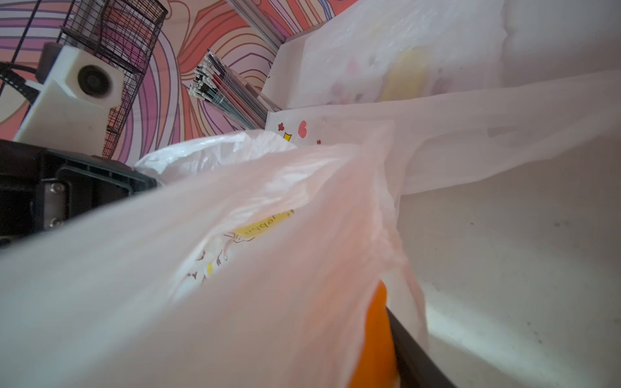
- the plastic bag @ (x=423, y=54) along-axis offset from fingertips: 279mm
- Fingers up or down in cam image for the plastic bag @ (x=423, y=54): Up
- the plastic bag @ (x=423, y=54) lateral offset relative to the gripper: Right: 165mm
